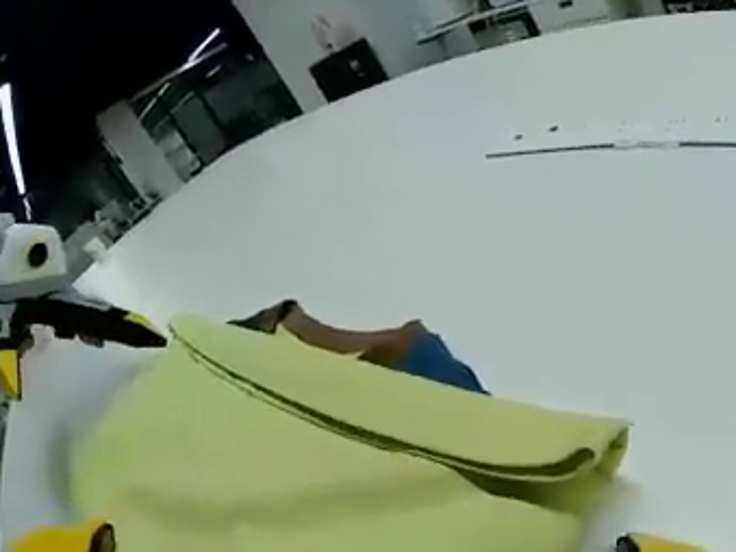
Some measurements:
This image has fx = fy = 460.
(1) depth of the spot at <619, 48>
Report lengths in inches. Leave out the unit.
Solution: 20.1
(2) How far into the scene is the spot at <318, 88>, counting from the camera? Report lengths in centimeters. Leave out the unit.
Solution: 285.5
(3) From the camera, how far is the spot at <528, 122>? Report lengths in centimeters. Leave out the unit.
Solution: 42.2
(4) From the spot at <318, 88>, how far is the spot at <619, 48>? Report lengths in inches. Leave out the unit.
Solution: 102.8
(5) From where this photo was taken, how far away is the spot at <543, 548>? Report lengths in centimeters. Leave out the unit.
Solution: 11.4
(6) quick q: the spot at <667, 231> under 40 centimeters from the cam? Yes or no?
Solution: yes
